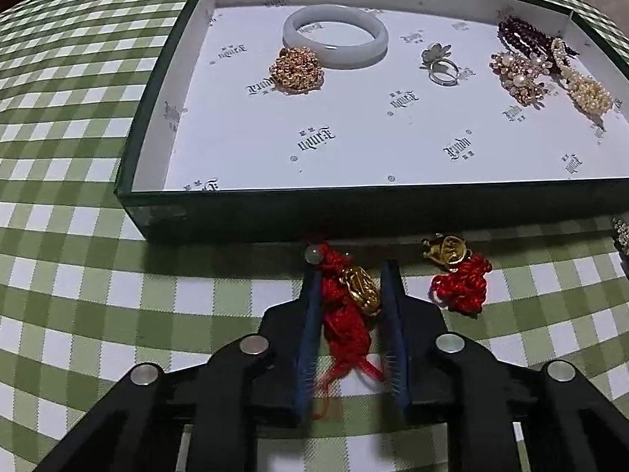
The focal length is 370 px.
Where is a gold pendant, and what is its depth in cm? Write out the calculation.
Location: (448, 252)
Endpoints: (431, 240), (463, 261)
Apparent span = sqrt((463 - 431)**2 + (261 - 240)**2) = 38 px
True span ~ 1.5 cm
Depth = focal length * true span / apparent span = 370 * 1.5 / 38 = 14.6 cm
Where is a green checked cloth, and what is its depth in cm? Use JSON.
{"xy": [58, 319], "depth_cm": 10.0}
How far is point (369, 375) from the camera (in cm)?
11.2
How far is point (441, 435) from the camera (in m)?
0.100
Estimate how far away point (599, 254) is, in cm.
15.6
